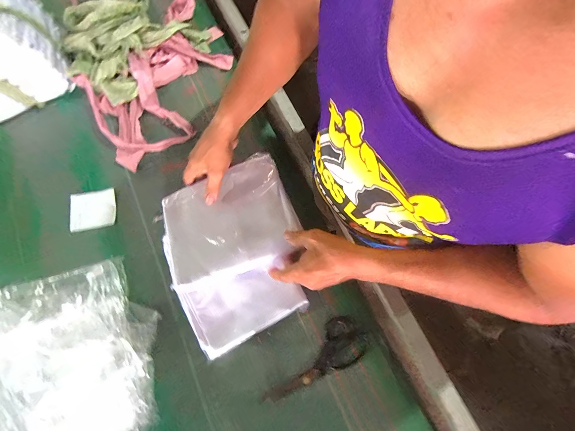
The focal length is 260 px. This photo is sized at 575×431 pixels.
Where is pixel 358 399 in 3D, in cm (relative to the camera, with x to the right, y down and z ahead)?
(12.0, 31.2, 43.9)

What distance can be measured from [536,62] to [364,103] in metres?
0.125

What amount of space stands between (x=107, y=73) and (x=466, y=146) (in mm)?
732

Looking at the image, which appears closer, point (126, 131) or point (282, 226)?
point (282, 226)

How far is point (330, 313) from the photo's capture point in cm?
48.0

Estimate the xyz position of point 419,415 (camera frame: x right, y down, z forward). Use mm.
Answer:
(220, 335, 433)

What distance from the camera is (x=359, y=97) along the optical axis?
0.822 feet

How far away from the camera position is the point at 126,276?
1.716 ft

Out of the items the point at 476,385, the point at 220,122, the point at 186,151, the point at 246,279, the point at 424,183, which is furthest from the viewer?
the point at 476,385

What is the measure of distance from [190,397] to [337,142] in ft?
1.664

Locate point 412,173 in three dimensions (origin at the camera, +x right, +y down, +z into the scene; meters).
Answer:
(0.116, -0.039, 0.242)

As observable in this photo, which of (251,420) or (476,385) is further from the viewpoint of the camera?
(476,385)

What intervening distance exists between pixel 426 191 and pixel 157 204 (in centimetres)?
51.7

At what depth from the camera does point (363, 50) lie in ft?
0.717

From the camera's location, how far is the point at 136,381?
409mm

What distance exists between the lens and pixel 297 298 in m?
0.460

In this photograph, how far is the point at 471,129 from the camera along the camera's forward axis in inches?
7.18

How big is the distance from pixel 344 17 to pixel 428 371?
1.712 feet

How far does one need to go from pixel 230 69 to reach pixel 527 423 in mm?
1858

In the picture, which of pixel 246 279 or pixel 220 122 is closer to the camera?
pixel 220 122

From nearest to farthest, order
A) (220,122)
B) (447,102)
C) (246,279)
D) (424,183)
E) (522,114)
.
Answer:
(522,114)
(447,102)
(424,183)
(220,122)
(246,279)

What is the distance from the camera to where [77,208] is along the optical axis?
1.821 feet

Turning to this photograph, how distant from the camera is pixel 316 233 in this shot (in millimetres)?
397
